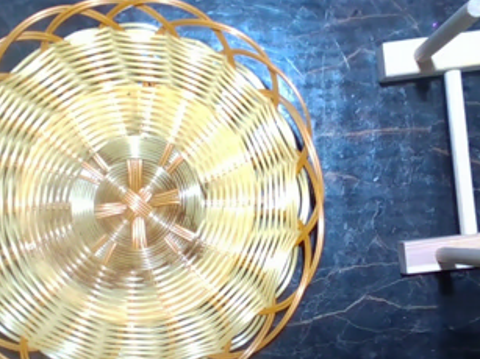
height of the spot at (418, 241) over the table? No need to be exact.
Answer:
About 16mm.
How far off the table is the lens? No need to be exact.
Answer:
About 423mm.
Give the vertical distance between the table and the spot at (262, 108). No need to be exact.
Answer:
About 24mm.
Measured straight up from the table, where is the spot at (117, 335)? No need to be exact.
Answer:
About 16mm.
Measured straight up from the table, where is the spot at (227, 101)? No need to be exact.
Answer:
About 16mm.
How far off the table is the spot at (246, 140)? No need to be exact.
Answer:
About 15mm.
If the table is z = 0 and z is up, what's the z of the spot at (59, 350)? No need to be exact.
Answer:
About 27mm.
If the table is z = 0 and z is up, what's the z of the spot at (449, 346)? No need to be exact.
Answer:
About 0mm.
